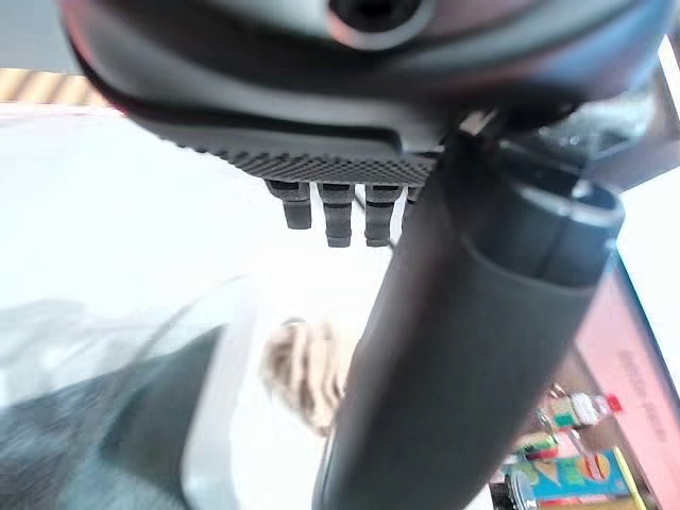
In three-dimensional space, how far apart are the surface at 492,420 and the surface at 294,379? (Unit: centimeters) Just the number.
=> 21.6
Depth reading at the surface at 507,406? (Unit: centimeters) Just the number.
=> 5.7
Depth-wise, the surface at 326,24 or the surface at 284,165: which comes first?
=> surface at 326,24
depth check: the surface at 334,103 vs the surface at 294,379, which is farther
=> surface at 294,379
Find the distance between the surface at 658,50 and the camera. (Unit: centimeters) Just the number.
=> 4.5
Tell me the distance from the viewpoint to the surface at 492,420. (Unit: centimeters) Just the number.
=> 5.8
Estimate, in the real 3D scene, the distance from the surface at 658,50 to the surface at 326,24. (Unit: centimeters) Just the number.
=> 4.8
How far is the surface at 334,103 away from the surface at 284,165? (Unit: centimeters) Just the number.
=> 2.4
